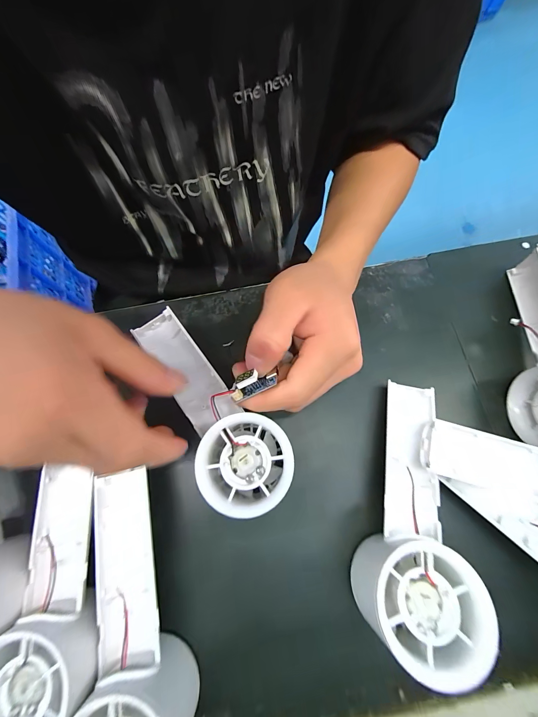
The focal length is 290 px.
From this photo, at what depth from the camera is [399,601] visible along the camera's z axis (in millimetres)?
152

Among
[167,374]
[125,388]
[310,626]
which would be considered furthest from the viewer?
[310,626]

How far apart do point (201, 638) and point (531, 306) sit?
355 mm

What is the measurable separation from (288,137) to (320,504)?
11.29 inches

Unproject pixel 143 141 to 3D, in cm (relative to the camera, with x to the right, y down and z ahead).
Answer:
(-8.4, -14.6, 19.6)

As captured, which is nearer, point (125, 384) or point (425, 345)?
point (125, 384)

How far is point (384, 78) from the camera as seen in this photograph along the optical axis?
0.212m

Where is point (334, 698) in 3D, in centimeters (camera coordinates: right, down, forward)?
(4.0, 21.1, 18.1)

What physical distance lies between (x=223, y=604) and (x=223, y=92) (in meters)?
0.352

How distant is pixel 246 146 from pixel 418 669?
1.070 ft

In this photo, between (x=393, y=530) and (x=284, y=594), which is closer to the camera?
(x=393, y=530)

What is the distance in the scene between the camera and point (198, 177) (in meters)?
0.225

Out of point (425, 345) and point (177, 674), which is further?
point (425, 345)

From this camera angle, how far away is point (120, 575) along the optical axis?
0.581 ft

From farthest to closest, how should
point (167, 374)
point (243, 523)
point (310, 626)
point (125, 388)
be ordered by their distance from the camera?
point (243, 523) → point (310, 626) → point (167, 374) → point (125, 388)

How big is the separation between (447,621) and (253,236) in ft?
1.013

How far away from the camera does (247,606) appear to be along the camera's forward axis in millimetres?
220

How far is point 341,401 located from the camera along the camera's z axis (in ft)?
0.867

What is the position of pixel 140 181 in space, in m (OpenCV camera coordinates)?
(-0.098, -0.136, 0.223)

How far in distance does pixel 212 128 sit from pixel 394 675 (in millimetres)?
372

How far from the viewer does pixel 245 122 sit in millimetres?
202

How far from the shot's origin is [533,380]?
0.212 meters

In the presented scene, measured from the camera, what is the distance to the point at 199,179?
22.7cm
